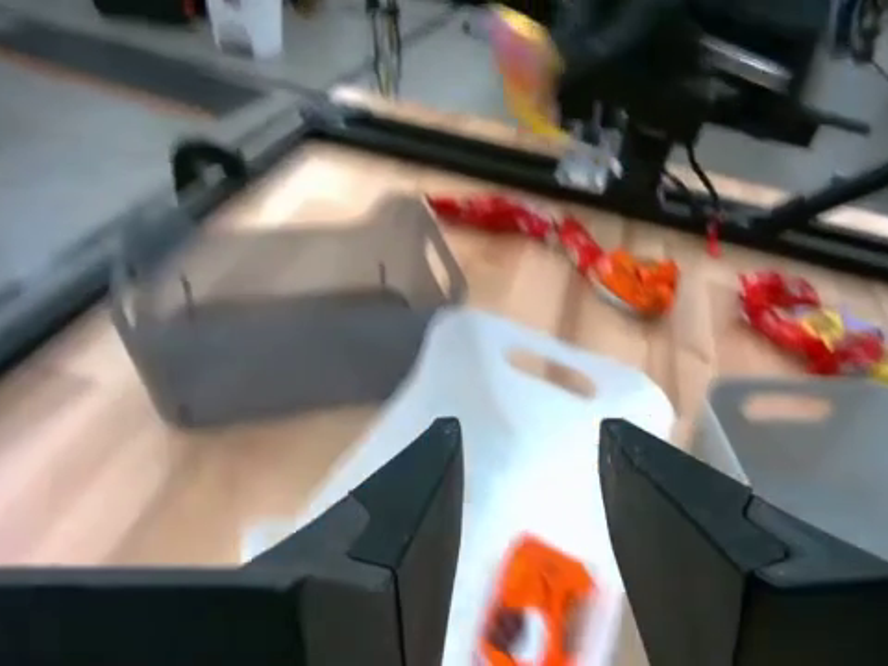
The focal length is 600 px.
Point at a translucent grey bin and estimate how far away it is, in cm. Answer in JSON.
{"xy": [274, 317], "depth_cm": 31.9}
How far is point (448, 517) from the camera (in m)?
0.08
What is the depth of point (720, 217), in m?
0.63
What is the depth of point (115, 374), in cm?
37.9
